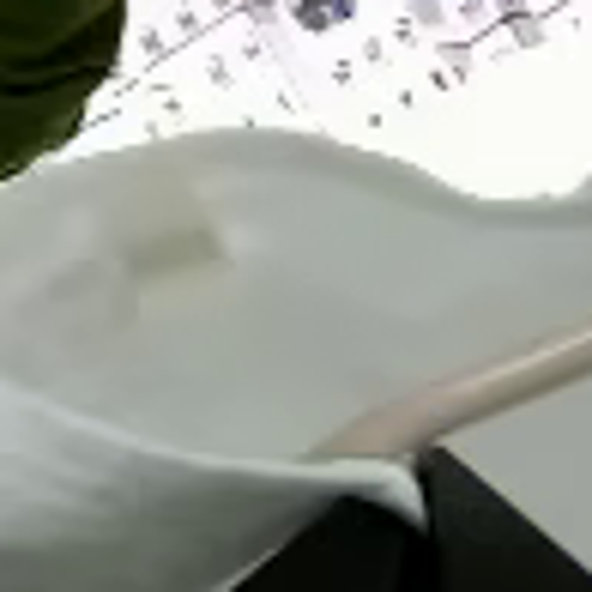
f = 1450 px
Give the depth of the spot at pixel (154, 105) relative to the camera.

approximately 62.6 centimeters

What's the depth of the spot at pixel (250, 63) in this frame?

approximately 63.1 centimeters

In this picture, how far from the camera is the spot at pixel (214, 57)?

approximately 63.3 centimeters

What is the direct line distance between the spot at pixel (214, 57) and the spot at pixel (250, 63)?

approximately 1.6 centimeters

